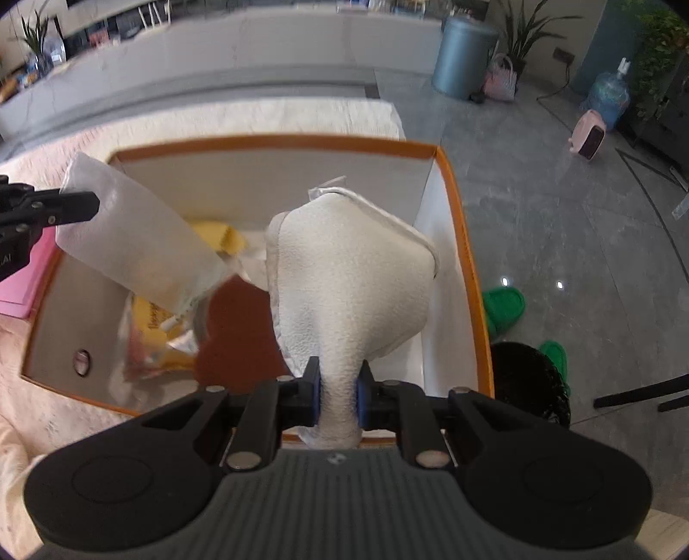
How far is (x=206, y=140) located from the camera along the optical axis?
229 mm

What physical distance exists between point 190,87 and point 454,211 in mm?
1630

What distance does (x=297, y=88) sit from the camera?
1231mm

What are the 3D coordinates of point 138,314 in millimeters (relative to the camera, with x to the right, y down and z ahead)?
(-171, 20, 238)

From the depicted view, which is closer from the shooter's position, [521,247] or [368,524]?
[368,524]

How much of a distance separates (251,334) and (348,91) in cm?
134.4

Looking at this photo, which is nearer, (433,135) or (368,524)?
(368,524)

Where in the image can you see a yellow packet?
(155, 328)

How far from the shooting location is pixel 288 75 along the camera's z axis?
1289mm

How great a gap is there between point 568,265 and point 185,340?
3.573 ft

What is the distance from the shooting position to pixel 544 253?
2.899 ft

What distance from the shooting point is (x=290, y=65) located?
4.350ft

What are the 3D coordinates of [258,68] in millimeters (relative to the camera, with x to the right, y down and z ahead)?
(-411, -1132, 1327)

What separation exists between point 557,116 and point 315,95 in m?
1.386

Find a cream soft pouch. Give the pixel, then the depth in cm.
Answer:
(349,293), 12.3 cm

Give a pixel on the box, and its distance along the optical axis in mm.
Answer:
(465, 241), 197 mm

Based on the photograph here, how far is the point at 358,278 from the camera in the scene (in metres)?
0.126

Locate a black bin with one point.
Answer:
(530, 384)

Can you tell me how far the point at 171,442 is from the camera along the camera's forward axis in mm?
58

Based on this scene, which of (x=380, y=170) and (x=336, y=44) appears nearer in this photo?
(x=380, y=170)

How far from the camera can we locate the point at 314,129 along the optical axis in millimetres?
415
